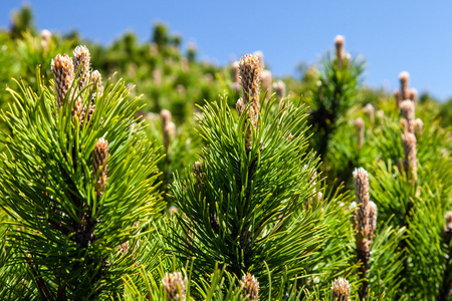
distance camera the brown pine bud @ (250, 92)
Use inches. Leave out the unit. 12.0
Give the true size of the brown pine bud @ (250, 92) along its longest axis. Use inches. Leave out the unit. 2.1
